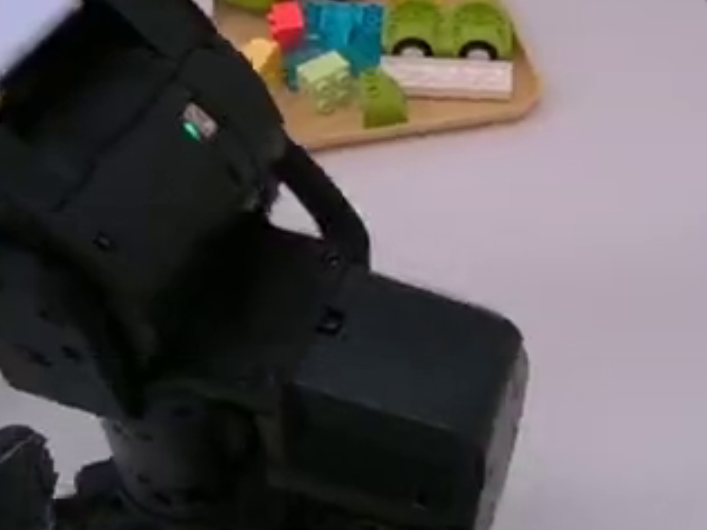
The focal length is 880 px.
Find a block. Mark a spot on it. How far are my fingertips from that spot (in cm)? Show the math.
Where the fingertips would meet: pixel (476, 472), depth: about 9.5 cm
Block: pixel (430, 79), depth: about 62.6 cm
Forward = object depth - fingertip depth = 62.6 - 9.5 = 53.1 cm
Right of the fingertips: about -2.9 cm
Down from the fingertips: about -8.6 cm
Distance = sqrt(forward^2 + right^2 + down^2) = sqrt(53.1^2 + (-2.9)^2 + (-8.6)^2) = 53.9 cm
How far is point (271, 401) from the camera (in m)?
0.20
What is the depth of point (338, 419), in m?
0.20
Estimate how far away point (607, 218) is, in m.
0.56
